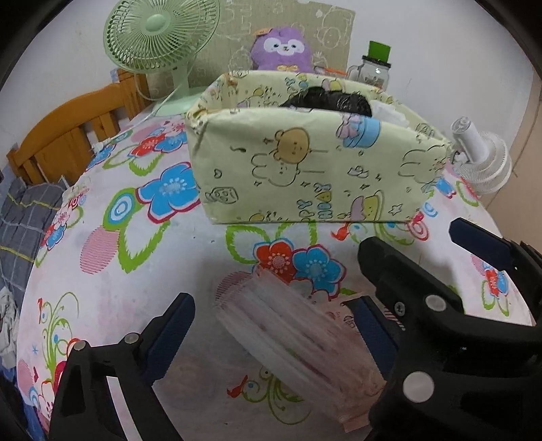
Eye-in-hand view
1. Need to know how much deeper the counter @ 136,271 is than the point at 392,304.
Approximately 0.083 m
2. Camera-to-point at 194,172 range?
Approximately 0.123 m
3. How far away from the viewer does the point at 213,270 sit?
Approximately 0.149 m
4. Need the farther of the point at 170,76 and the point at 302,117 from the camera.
The point at 170,76
